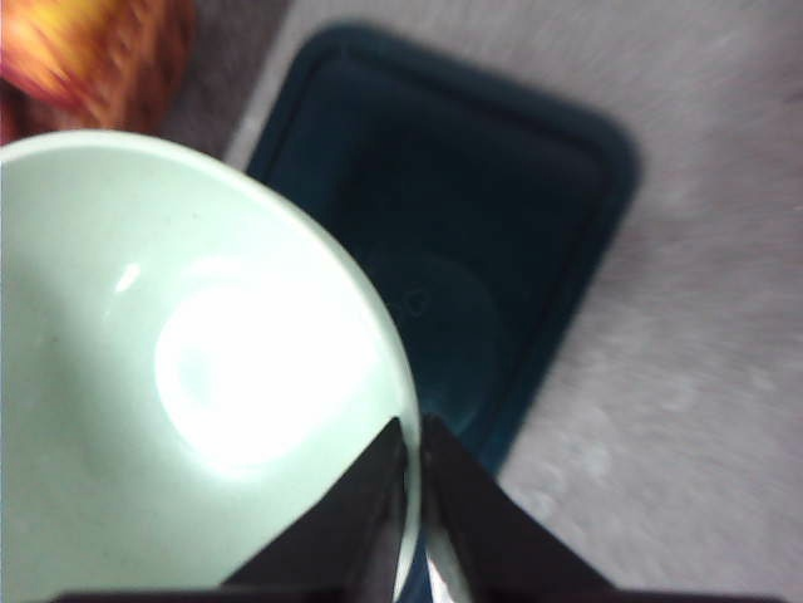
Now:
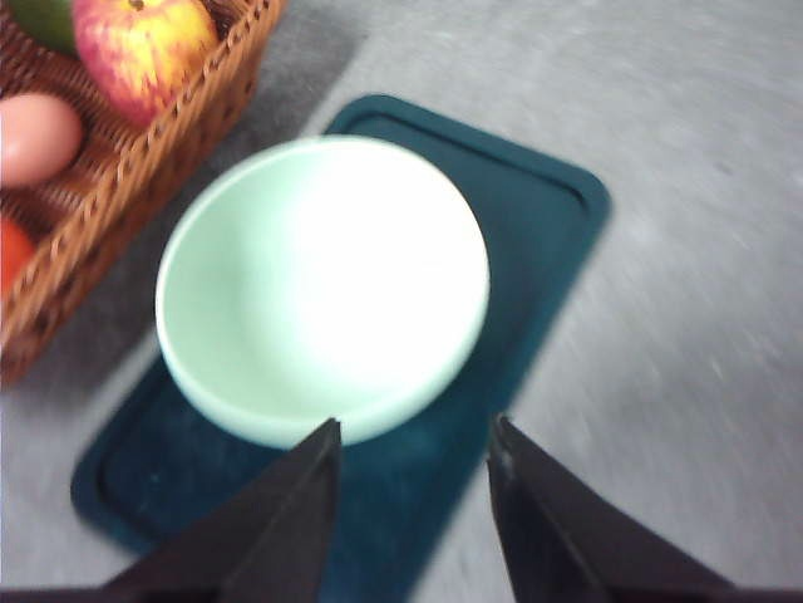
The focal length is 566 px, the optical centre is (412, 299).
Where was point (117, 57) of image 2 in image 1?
[15, 56]
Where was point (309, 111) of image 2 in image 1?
[264, 51]
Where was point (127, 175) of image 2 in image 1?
hidden
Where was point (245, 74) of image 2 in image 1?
[173, 24]
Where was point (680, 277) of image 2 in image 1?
[717, 251]
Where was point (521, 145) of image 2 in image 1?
[525, 78]
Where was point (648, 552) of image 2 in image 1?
on the gripper
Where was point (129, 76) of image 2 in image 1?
[37, 73]
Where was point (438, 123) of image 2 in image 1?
[419, 58]
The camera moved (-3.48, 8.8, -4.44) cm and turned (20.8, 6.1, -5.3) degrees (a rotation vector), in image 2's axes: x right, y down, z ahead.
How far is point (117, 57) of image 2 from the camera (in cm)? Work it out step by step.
Match in image 1: (15, 56)
Lens distortion: small
With the camera's turn undone = (15, 56) rotated by (-20.8, -6.1, 5.3) degrees = (-22, 229)
Shift in y = 229 - 57 = 172 px
Pixels from centre = 229 - 299 = -70 px
Depth = (focal length × move down - pixels from centre × move ahead) / shift = (566 × 8.8 - (-70) × (-4.44)) / 172 = (4980.8 - 310.8) / 172 = 4670 / 172 = 27.2 cm
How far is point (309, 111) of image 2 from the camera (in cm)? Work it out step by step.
Match in image 1: (264, 51)
Lens distortion: small
With the camera's turn undone = (264, 51) rotated by (-20.8, -6.1, 5.3) degrees = (227, 253)
Shift in y = 253 - 111 = 142 px
Pixels from centre = 253 - 299 = -46 px
Depth = (focal length × move down - pixels from centre × move ahead) / shift = (566 × 8.8 - (-46) × (-4.44)) / 142 = (4980.8 - 204.24) / 142 = 4776.56 / 142 = 33.6 cm
